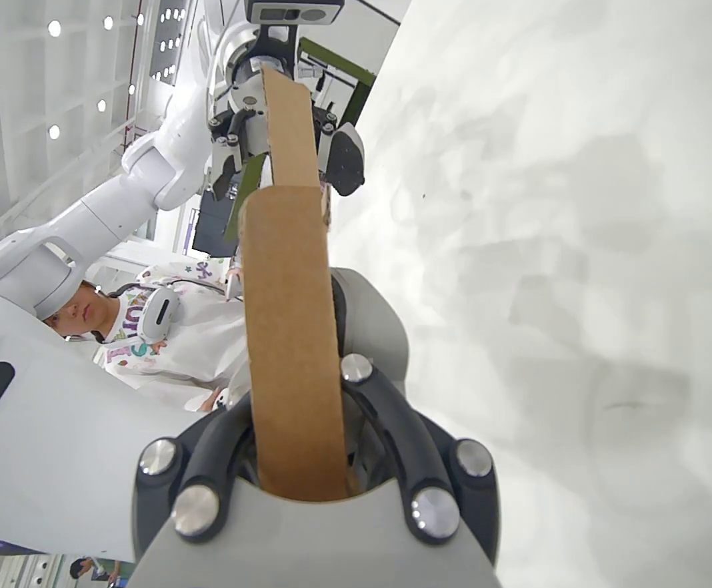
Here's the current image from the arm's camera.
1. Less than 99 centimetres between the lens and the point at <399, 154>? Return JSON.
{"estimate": true}
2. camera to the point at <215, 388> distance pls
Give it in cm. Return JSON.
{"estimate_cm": 90.8}
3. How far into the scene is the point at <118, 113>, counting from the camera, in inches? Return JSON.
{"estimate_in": 222.8}
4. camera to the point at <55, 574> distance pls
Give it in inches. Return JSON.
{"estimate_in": 127.7}
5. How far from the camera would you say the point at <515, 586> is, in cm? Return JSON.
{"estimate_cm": 19.1}
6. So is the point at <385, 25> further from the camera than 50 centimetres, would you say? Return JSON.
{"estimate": true}
